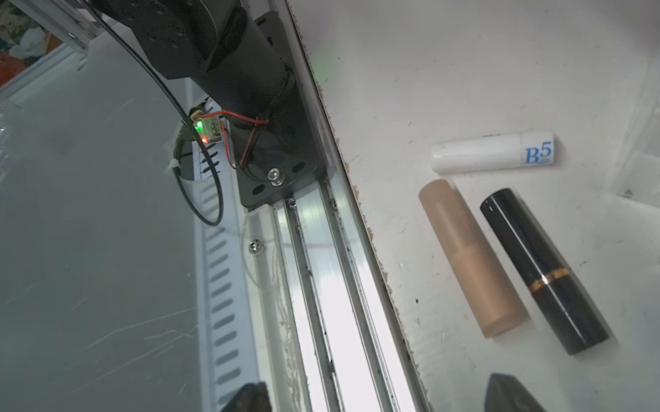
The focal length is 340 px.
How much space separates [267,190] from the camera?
249 mm

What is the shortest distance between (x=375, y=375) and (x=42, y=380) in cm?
25.8

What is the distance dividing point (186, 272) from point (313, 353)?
0.118m

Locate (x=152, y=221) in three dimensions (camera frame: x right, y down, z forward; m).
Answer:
(-0.147, 0.012, 0.298)

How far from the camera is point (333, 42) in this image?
29.4 cm

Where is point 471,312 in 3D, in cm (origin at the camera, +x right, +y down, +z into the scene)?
(7.5, 5.2, 17.5)

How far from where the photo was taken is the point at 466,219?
0.607 ft

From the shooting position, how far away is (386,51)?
0.872 ft

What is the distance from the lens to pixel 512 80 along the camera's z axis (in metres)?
0.213

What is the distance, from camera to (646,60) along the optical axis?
0.182m

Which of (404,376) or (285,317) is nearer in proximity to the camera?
(404,376)

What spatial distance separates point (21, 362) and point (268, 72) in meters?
0.291

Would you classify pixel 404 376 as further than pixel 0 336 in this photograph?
No

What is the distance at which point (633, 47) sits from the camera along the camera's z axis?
18.8cm

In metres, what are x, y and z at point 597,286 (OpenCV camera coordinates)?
(0.130, 0.036, 0.156)

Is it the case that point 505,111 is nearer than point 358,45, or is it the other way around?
point 505,111

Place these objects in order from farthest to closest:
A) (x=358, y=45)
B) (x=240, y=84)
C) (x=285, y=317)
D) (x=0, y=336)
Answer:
(x=0, y=336) > (x=358, y=45) > (x=240, y=84) > (x=285, y=317)

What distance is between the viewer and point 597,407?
14.0cm

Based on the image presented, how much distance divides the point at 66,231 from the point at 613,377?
421 millimetres

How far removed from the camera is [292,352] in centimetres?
20.6

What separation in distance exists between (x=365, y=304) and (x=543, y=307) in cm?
9.3

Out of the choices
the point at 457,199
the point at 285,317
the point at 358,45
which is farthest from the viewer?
the point at 358,45

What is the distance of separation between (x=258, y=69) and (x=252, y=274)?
0.436ft
